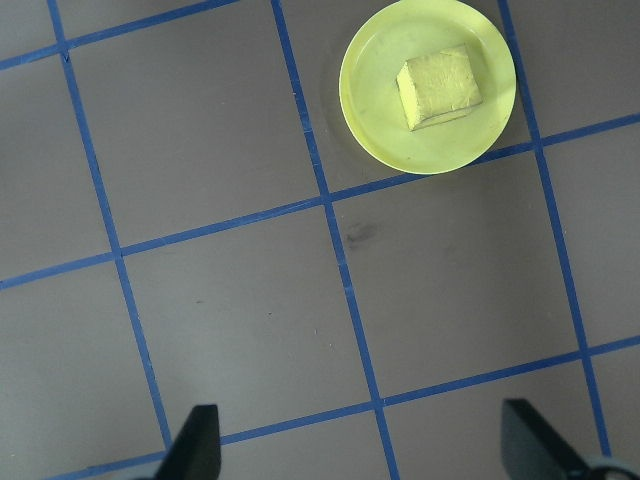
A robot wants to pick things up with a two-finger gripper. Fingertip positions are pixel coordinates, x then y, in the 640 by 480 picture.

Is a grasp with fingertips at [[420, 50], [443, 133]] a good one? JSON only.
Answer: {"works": true}

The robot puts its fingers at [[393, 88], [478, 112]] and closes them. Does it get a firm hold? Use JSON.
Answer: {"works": true}

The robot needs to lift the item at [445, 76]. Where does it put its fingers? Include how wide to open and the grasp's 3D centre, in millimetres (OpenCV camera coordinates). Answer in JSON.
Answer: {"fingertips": [[394, 112], [477, 76]], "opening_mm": 90, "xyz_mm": [114, -147, 468]}

